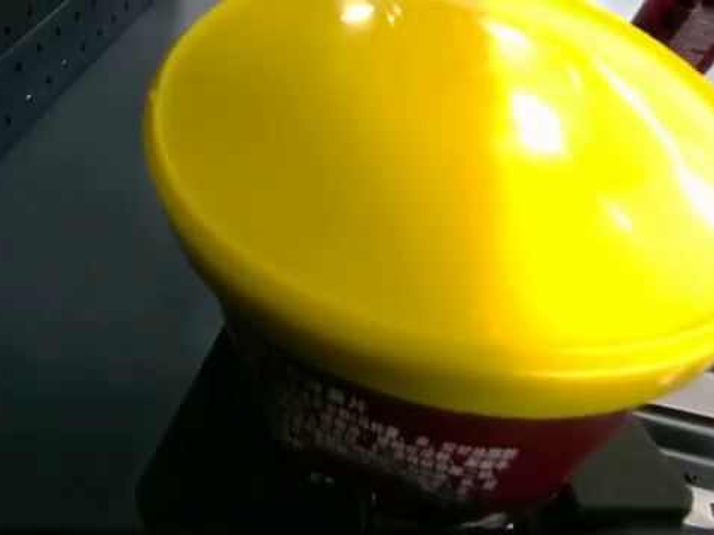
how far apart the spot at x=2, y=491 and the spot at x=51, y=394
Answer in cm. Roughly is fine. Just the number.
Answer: 4
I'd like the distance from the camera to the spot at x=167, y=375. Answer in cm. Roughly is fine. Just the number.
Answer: 25
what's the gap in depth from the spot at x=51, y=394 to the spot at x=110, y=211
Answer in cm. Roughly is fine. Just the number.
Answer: 8
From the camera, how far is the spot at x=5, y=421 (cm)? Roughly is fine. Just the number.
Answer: 22
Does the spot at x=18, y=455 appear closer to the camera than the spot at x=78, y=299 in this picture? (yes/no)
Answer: Yes
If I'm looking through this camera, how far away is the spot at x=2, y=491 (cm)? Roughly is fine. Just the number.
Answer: 20
